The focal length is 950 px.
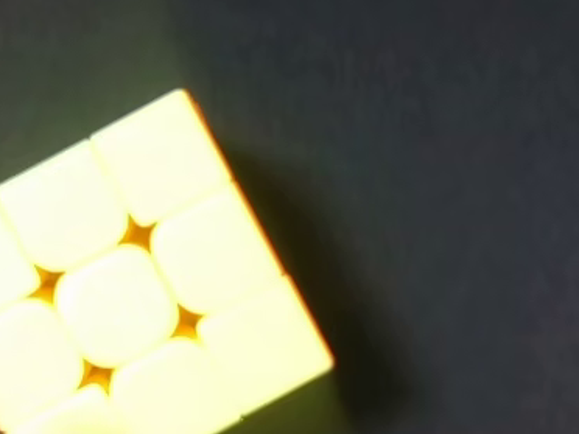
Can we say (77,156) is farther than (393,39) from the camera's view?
No

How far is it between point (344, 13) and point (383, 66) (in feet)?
0.051

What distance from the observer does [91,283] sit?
0.162 meters

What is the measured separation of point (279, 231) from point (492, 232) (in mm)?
51

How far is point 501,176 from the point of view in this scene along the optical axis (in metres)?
0.231

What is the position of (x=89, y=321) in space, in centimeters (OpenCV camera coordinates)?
(-3.5, 1.8, 16.2)

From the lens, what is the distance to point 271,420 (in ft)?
0.741

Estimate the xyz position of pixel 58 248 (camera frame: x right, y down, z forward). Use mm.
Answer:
(-40, 5, 161)

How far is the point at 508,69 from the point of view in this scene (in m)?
0.231

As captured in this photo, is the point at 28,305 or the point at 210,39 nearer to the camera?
the point at 28,305

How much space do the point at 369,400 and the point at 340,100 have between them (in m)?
0.072

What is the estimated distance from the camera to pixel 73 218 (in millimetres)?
161

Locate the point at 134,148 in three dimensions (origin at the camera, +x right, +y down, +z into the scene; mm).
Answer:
(-27, -12, 162)

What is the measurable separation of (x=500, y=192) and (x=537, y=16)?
0.140 feet

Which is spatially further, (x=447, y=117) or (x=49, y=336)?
(x=447, y=117)

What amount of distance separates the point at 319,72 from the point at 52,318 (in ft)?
0.310

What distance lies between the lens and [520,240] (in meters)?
0.233

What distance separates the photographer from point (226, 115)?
0.727 ft

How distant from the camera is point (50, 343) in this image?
16.2 cm

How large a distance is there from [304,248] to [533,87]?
67 mm

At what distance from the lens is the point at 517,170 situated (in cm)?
23.2
